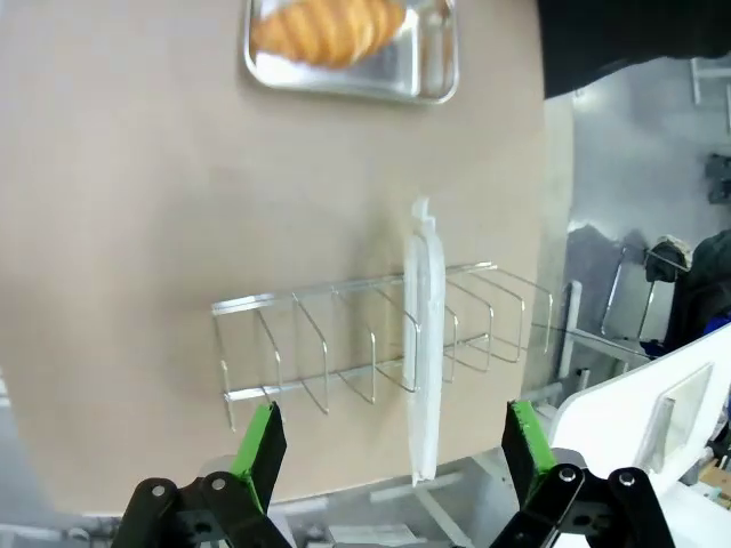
How far off is the spot at [666, 492] from whoever took this picture, in millimetres? Reply in plain English.
Measured from the camera, the spot at [666, 492] is 1044 millimetres away.
From where this photo was taken, how far away is the spot at [392, 140], in millimetres? Reply in plain English.
The camera sees the spot at [392, 140] at a depth of 381 millimetres.
Need to know the nearer one: the spot at [492, 522] or the spot at [404, 64]. Reply in plain English.
Of the spot at [492, 522] and the spot at [404, 64], the camera is closer to the spot at [404, 64].
For my depth test, please say which of the spot at [512, 65] and the spot at [159, 469] is the farther object. Reply in plain English.
Between the spot at [512, 65] and the spot at [159, 469], the object deeper in the scene is the spot at [512, 65].
How far is the spot at [392, 140] to the spot at [404, 64], in millimetres? Reply in plain English.
The straight-line distance between the spot at [392, 140] and the spot at [404, 64] is 81 millimetres.
Tell me the distance from the viewpoint to the spot at [659, 214]. In millimetres, please. Reply in plain English.
The z-distance from the camera to the spot at [659, 214] is 2078 millimetres.
The spot at [512, 65] from the spot at [159, 469], distance, in millimetres? Reply in plain English.
Measured in 3D, the distance from the spot at [512, 65] to the spot at [159, 469] is 587 millimetres.
Tell me the distance between the spot at [666, 492] and the spot at [492, 522]. In millimetres, please. Reply in plain English.
The direct distance between the spot at [666, 492] and the spot at [492, 522] works out to 1002 millimetres.
